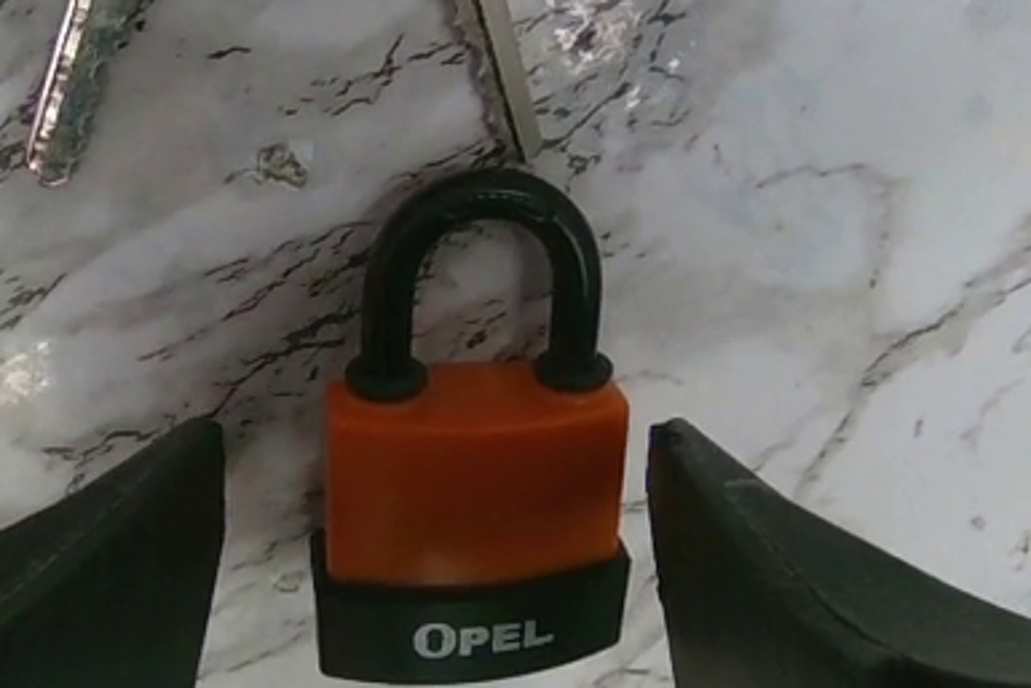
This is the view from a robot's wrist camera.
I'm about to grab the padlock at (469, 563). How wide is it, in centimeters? 4.0 centimeters.
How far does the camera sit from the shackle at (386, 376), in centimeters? 14.2 centimeters.
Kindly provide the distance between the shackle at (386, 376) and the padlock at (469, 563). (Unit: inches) 1.1 inches.
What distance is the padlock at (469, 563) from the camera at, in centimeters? 14.5 centimeters.
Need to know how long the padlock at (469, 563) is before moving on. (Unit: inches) 2.8 inches.
